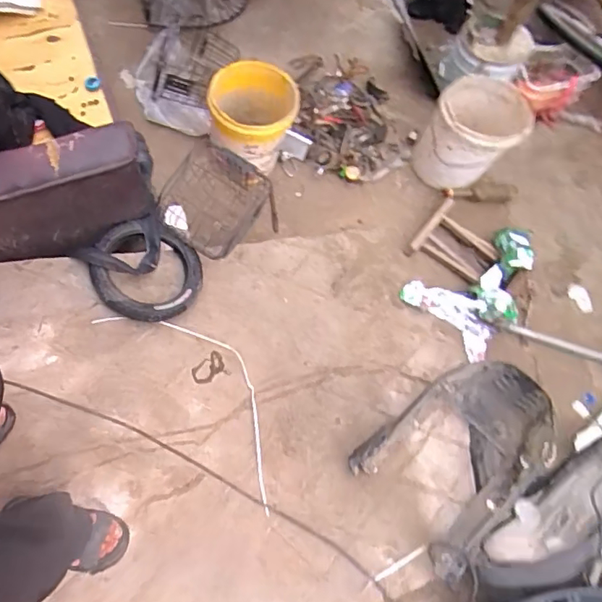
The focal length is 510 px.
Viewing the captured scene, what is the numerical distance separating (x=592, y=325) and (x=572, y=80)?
3.309ft

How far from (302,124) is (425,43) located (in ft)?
2.99

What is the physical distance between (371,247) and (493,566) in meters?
0.97

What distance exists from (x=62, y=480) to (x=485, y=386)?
47.49 inches

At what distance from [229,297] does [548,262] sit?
3.809ft

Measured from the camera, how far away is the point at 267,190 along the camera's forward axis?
1.58 meters

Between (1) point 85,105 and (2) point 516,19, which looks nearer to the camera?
(1) point 85,105

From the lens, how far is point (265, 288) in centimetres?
167.6

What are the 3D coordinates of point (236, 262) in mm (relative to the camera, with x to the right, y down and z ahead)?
(-218, -131, 1654)

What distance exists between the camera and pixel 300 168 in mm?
1999

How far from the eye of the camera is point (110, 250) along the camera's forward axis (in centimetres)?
150.6

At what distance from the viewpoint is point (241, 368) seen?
152.7 centimetres

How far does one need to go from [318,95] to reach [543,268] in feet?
3.47

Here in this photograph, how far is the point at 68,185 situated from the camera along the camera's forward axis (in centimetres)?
124.8

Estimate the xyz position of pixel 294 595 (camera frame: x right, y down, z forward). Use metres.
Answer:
(-0.032, 0.688, 1.321)

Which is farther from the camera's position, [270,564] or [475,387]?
[475,387]

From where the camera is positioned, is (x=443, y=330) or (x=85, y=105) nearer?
(x=85, y=105)

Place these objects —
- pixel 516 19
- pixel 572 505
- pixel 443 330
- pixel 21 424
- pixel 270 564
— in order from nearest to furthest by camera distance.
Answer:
pixel 21 424
pixel 270 564
pixel 572 505
pixel 443 330
pixel 516 19

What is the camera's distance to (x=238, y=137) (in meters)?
1.68

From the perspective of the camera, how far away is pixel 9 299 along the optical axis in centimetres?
128.5

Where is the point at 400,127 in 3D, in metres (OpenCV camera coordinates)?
(0.390, -0.718, 2.147)

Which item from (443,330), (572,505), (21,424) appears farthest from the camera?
(443,330)

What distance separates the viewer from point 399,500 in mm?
1557
